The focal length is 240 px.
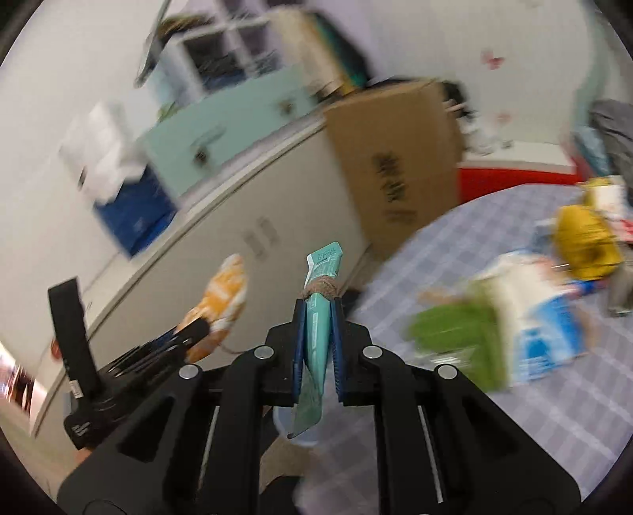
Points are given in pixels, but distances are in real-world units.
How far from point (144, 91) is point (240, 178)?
72.4 centimetres

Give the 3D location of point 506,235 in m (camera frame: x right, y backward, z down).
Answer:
(0.239, -0.239, -0.011)

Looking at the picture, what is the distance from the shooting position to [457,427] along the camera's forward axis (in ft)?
0.135

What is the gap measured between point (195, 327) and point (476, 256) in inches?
12.17

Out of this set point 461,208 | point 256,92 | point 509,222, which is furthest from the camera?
point 256,92

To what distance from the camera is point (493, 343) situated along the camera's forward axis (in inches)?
5.30

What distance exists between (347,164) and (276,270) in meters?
0.525

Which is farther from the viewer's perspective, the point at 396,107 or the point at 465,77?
the point at 465,77

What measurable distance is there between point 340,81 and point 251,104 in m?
0.448

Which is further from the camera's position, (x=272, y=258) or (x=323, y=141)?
(x=323, y=141)

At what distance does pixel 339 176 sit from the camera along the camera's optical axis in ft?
3.439

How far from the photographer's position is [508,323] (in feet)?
0.446

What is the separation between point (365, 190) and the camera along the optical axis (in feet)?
3.379

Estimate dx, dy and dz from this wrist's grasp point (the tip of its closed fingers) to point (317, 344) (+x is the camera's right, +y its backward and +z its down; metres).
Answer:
(-0.001, 0.031, 0.006)

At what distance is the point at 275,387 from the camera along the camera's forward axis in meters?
0.065

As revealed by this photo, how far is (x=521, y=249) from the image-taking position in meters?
0.213

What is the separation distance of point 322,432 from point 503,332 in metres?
0.168

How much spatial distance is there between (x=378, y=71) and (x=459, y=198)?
0.861m

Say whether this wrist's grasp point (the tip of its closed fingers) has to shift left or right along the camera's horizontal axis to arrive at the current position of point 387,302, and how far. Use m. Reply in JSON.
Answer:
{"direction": "right", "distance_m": 0.075}

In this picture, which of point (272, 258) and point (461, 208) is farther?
point (272, 258)

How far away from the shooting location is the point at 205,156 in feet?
2.269

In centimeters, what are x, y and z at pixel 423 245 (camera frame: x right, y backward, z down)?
(13.7, -29.1, 0.2)

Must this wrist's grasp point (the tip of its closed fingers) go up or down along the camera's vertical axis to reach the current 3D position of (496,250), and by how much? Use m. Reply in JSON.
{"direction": "up", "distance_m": 0.029}

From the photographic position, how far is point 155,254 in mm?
530

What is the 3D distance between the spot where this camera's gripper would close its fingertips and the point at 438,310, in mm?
125

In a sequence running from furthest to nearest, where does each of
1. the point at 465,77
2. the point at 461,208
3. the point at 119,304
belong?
the point at 465,77, the point at 119,304, the point at 461,208

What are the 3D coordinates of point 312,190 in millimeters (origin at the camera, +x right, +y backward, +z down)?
(-17, -938, -209)
